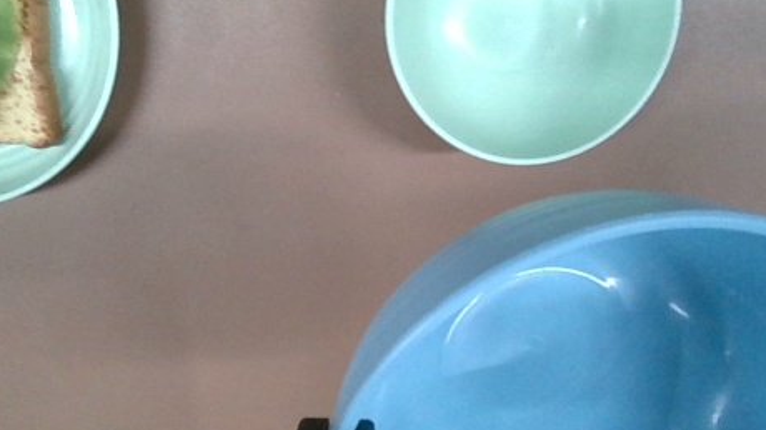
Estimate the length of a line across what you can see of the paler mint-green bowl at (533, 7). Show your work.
Real size: about 13.6 cm
Edge pixels: (385, 8), (681, 8)
Size in the image = 681 - 385 = 296 px
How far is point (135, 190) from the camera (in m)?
0.369
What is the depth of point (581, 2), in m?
0.329
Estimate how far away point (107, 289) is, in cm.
38.8
